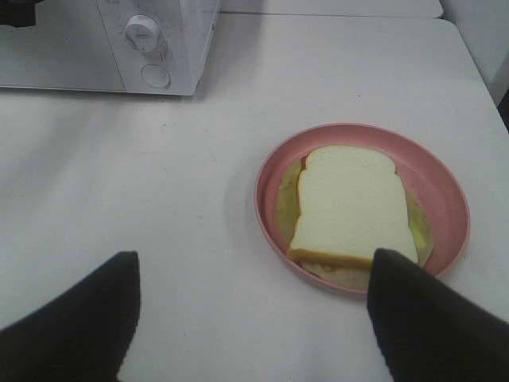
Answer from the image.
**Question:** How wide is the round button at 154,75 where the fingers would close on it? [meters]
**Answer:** Around 0.035 m across.

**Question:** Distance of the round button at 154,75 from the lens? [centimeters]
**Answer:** It's about 50.2 cm away.

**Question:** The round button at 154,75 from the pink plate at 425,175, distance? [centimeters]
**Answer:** Straight line: 34.3 cm.

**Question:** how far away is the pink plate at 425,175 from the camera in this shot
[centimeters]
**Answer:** I'd estimate 43.7 cm.

